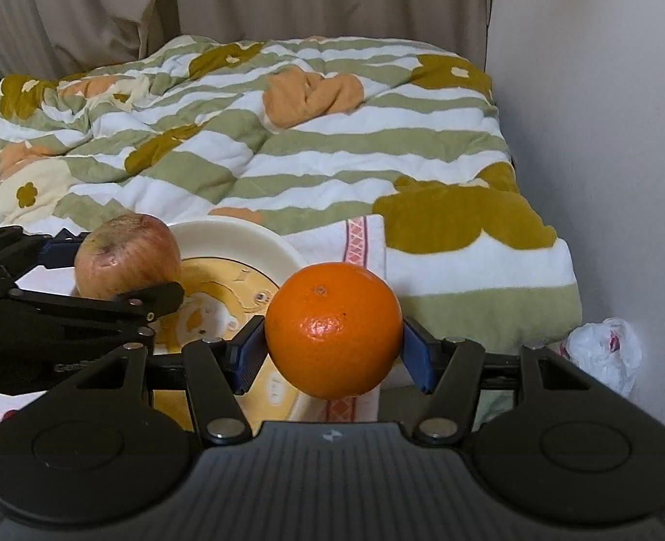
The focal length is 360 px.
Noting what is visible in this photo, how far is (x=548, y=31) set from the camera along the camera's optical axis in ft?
1.814

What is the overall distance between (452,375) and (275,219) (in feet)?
1.390

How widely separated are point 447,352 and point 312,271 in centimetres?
5.6

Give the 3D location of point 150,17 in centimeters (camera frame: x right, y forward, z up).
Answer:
(-63.2, 90.2, 85.2)

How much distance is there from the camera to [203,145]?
597 millimetres

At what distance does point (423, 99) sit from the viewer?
27.31 inches

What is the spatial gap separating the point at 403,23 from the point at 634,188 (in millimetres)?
1003

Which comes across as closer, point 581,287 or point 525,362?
point 525,362

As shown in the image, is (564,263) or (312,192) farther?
(312,192)

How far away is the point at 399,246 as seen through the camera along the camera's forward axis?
15.71 inches

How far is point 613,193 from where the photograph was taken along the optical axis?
1.524ft

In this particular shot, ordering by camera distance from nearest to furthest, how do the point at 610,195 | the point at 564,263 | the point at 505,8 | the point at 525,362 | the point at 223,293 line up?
the point at 525,362
the point at 223,293
the point at 564,263
the point at 610,195
the point at 505,8

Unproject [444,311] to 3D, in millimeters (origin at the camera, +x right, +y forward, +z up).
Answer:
(117, 365, -44)

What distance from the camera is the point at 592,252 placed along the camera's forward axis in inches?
21.42

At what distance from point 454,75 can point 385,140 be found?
1.111ft

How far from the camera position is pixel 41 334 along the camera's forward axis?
0.107 metres

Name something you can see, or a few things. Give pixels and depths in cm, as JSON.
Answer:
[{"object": "orange", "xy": [333, 329], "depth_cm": 11.5}]

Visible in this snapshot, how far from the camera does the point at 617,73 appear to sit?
37.8cm
